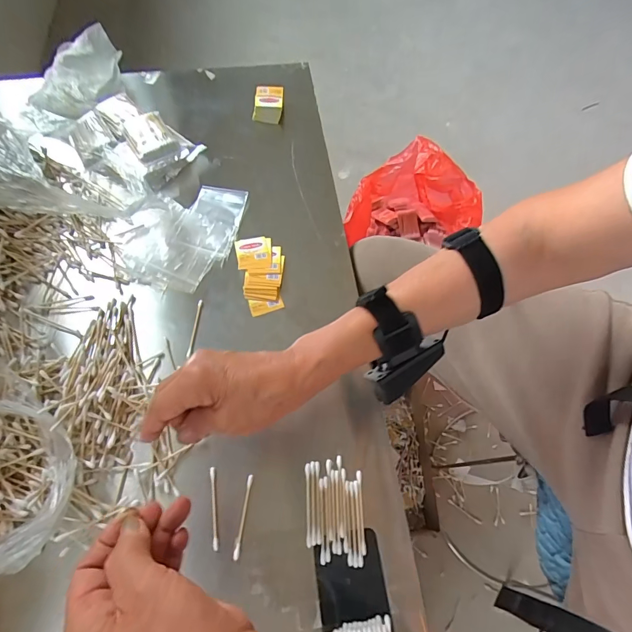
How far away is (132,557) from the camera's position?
0.787 feet

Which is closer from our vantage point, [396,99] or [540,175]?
[396,99]

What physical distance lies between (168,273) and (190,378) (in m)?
0.235

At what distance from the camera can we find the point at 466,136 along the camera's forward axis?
4.295 ft

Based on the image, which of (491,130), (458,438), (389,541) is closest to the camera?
(389,541)

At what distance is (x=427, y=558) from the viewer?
2.558ft

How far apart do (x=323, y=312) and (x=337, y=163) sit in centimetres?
80.9

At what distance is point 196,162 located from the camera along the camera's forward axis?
56.3cm

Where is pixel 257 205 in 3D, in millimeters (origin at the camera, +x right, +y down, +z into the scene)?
(-78, -146, 527)

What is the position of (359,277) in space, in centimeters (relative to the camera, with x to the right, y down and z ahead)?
(5.4, -4.7, 49.0)

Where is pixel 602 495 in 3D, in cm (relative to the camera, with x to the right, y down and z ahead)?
(24.7, 15.4, 34.3)

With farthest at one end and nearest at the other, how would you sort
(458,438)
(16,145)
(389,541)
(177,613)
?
(458,438) → (16,145) → (389,541) → (177,613)

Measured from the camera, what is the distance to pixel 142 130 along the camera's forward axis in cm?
53.6

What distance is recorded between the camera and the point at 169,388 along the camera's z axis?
29.1 cm

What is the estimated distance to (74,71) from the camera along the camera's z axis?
0.573m

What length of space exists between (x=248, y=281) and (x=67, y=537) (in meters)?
0.305

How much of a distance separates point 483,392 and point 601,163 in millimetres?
1300

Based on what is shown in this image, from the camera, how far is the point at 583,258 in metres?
0.273

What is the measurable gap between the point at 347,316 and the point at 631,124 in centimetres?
154.5

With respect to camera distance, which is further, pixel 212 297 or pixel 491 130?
pixel 491 130

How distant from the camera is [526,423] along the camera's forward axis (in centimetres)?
42.0

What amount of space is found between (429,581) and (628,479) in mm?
582

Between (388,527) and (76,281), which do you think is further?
(76,281)
